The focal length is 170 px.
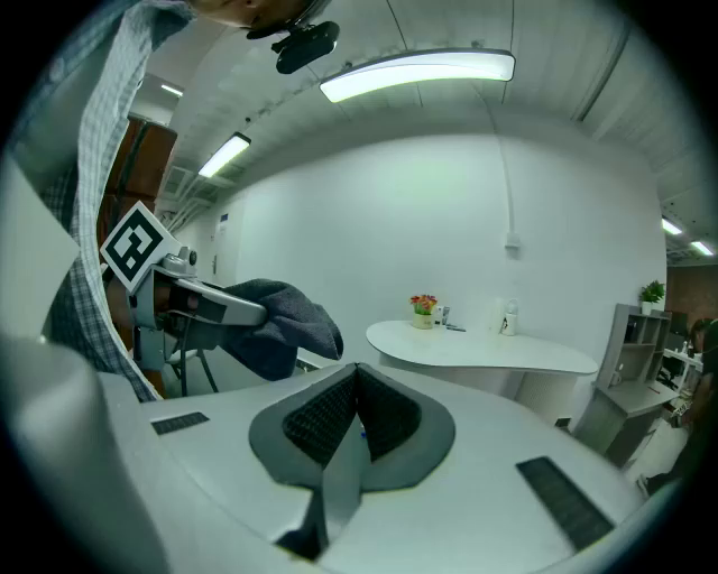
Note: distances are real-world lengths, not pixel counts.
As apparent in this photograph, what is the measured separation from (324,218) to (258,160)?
1.812 m

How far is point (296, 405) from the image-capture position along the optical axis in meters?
0.061

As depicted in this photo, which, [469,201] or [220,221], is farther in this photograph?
[220,221]

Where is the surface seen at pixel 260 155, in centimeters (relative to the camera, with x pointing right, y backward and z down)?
(-140.3, -187.6, -184.5)

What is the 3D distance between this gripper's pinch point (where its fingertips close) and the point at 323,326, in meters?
0.113

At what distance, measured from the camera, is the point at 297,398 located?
0.067 metres

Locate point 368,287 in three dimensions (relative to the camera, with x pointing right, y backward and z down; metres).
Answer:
(0.070, -1.278, 0.025)

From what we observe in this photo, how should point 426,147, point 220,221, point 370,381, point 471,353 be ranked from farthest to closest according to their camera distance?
point 220,221
point 426,147
point 471,353
point 370,381

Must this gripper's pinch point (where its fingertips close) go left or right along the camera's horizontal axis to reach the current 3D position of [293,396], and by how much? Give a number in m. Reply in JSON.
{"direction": "left", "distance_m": 0.024}

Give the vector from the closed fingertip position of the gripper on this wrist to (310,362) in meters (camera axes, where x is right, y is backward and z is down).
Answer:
(-0.473, -1.438, 0.716)

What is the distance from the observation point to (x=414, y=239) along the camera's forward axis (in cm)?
112.6

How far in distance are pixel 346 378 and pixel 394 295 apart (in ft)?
3.707

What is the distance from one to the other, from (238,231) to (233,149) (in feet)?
3.837

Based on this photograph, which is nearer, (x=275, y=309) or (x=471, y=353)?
(x=275, y=309)

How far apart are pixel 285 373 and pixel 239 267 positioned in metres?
2.478

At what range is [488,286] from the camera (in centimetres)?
92.9

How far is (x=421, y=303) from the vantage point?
2.956 feet

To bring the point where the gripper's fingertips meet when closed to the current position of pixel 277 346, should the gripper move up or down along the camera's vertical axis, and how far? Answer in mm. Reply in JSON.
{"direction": "down", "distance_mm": 25}

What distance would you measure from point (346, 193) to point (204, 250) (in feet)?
11.290

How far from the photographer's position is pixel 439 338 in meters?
0.785

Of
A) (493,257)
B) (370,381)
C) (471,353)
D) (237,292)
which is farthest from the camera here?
(493,257)

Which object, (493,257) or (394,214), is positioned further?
(394,214)

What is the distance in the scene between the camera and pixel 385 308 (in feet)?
4.014

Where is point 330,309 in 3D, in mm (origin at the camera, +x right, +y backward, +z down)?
(-246, -1427, 220)

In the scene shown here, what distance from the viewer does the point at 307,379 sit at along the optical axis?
8.8 centimetres

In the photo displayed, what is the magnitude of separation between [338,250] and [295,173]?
1110 mm

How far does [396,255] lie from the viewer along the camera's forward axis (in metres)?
1.182
